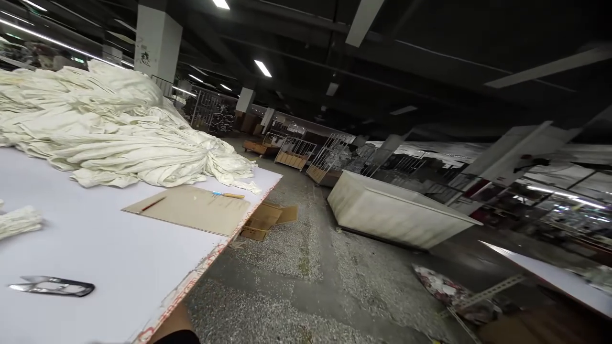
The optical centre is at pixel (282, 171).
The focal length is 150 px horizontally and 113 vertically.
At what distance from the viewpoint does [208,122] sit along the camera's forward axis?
4.36m

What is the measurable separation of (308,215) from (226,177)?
1.64 meters

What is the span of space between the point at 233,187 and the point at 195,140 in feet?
1.16

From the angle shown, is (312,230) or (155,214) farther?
(312,230)

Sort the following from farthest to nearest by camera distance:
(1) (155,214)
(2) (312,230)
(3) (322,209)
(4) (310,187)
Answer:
(4) (310,187), (3) (322,209), (2) (312,230), (1) (155,214)

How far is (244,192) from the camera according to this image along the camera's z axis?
0.70 metres

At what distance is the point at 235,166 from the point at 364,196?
1.38 m

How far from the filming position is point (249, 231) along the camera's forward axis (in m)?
1.32

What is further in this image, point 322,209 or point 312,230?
point 322,209

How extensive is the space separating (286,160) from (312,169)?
2.483ft

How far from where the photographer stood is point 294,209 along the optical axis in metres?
1.31

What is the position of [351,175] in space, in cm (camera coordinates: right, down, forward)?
(88.8, 6.2, 192.8)

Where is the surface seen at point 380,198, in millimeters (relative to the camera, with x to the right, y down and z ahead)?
(993, 354, 1516)

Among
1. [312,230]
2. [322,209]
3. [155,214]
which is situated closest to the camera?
[155,214]

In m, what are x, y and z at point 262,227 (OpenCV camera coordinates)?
(-0.172, 0.628, 1.284)

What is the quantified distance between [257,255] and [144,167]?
1.17 meters

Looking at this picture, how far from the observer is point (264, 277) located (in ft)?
3.49

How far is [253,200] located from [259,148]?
3748mm

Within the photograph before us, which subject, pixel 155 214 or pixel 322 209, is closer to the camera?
pixel 155 214

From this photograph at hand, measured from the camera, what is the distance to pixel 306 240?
1.54m

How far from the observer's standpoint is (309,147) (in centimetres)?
458.9

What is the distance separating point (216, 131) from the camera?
5019 mm

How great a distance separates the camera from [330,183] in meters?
3.62
